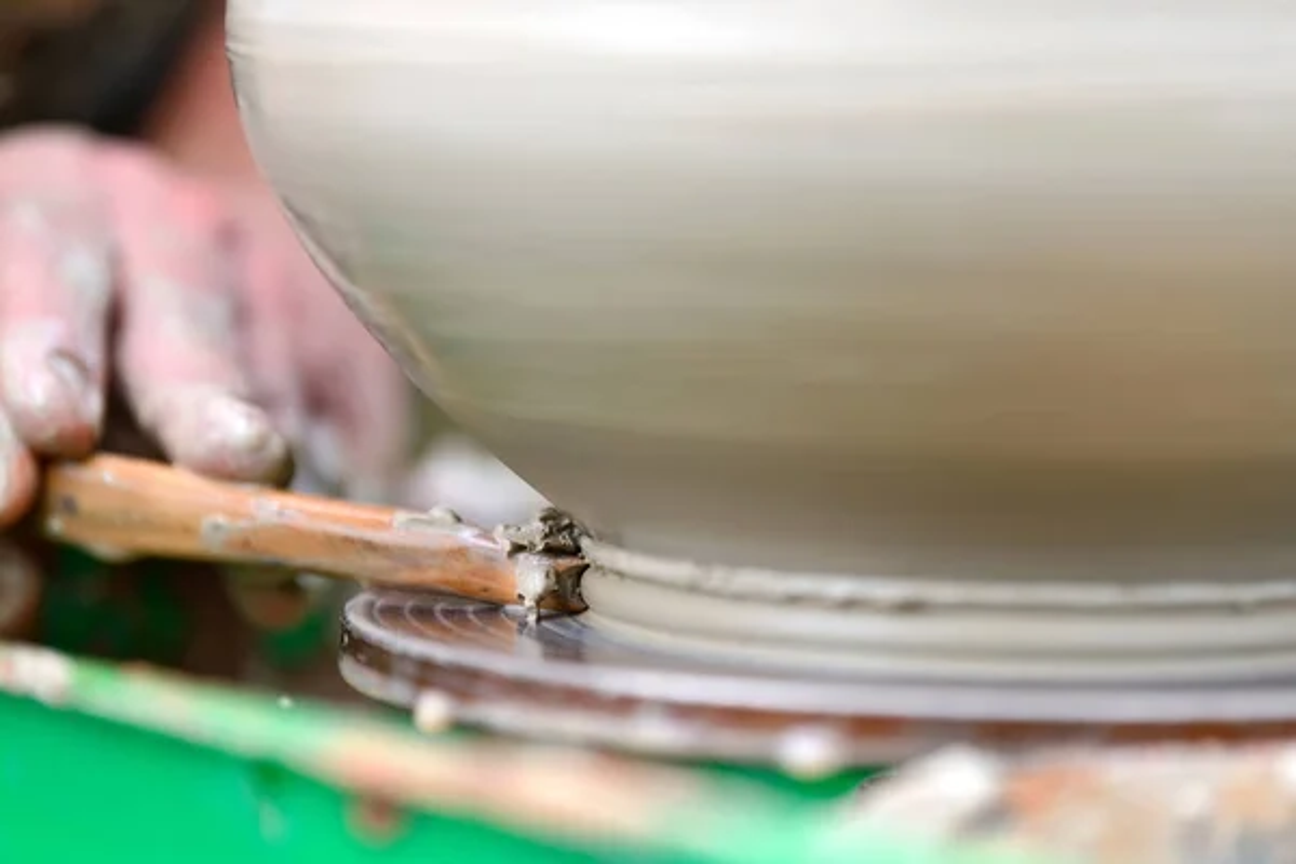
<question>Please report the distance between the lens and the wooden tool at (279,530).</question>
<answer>Its depth is about 24.5 inches.</answer>
